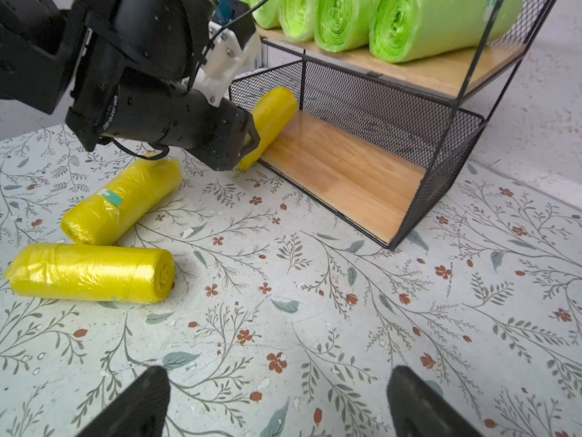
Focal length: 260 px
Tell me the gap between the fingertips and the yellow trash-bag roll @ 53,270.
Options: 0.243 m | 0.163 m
0.243 m
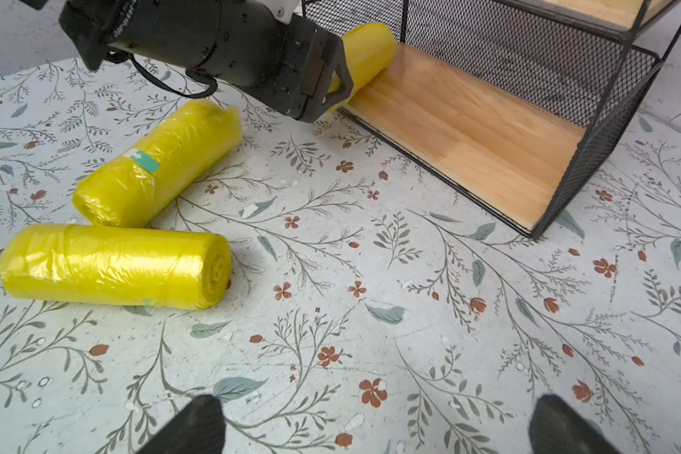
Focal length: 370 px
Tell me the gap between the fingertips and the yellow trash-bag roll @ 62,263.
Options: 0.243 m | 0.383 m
0.243 m
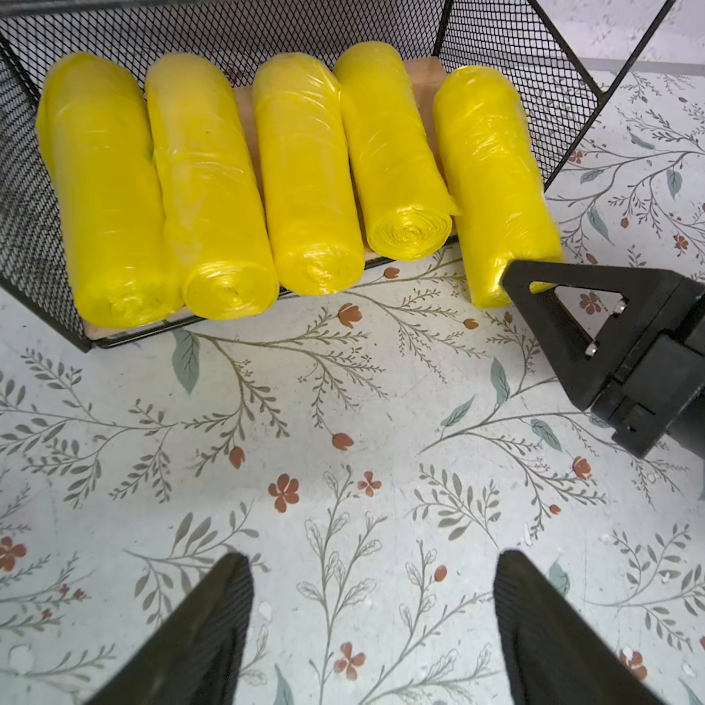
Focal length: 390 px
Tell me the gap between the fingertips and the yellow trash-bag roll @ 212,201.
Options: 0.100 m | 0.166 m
0.166 m
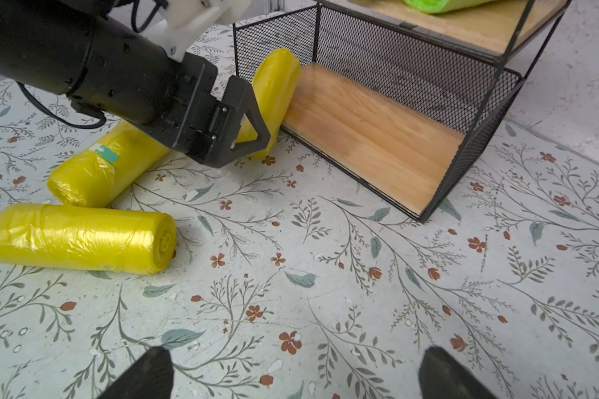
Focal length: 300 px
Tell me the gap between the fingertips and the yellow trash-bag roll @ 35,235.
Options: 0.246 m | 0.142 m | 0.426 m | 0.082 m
0.246 m
